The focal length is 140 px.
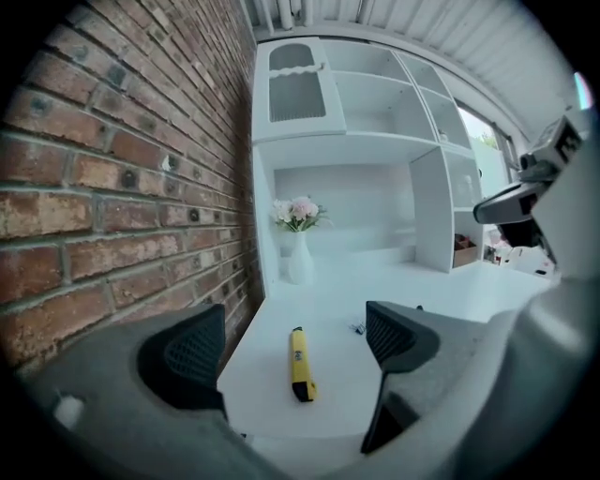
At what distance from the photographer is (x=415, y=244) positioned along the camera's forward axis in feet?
1.98

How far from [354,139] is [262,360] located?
2.078 ft

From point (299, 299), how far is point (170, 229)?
1.263 ft

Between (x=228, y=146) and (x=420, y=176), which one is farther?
(x=420, y=176)

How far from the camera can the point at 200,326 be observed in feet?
0.23

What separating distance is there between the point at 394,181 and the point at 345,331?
2.664 feet

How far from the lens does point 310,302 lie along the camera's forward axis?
393mm

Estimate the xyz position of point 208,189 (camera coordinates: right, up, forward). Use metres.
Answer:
(-0.266, 0.137, 0.366)

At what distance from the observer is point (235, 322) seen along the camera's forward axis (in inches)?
17.46

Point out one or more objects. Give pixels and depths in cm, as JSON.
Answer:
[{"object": "cutter", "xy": [300, 363], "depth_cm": 18.3}, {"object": "clip", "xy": [358, 328], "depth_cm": 24.9}]

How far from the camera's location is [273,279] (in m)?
0.50

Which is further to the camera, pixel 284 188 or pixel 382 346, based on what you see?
pixel 284 188

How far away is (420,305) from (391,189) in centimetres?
64.4

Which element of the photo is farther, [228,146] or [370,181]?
[370,181]

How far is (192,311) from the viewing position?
0.08m

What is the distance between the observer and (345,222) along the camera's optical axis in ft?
2.37

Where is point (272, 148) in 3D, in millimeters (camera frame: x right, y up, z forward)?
(-92, 305, 441)

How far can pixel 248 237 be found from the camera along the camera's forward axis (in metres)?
0.66
